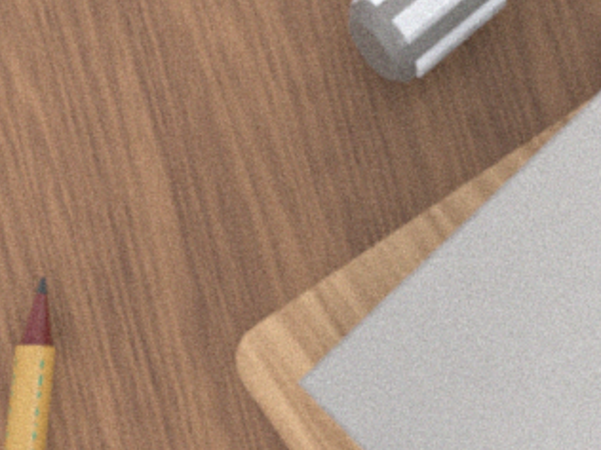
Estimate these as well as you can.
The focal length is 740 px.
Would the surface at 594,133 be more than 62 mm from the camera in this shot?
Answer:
yes
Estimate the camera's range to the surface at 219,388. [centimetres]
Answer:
That's 20.9 cm.
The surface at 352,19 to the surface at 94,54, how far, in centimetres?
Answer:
Roughly 7.7 cm in a straight line.
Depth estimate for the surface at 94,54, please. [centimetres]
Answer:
I'd estimate 23.3 cm.
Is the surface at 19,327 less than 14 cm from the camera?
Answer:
no
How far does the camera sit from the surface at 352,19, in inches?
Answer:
It's 8.3 in away.
